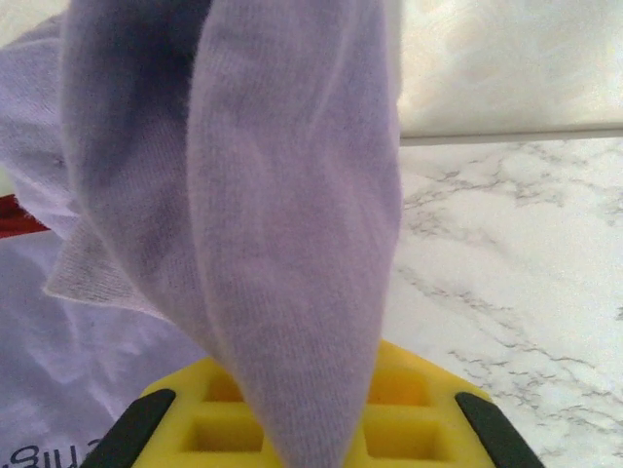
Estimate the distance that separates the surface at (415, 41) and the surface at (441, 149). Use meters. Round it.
About 0.13m.
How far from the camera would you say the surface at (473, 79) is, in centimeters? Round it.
About 28cm.
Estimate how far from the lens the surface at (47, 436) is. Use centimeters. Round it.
About 22cm.
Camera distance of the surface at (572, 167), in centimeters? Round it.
About 36cm.
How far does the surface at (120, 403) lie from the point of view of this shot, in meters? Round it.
About 0.22m.
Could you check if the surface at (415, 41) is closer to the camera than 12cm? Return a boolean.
False
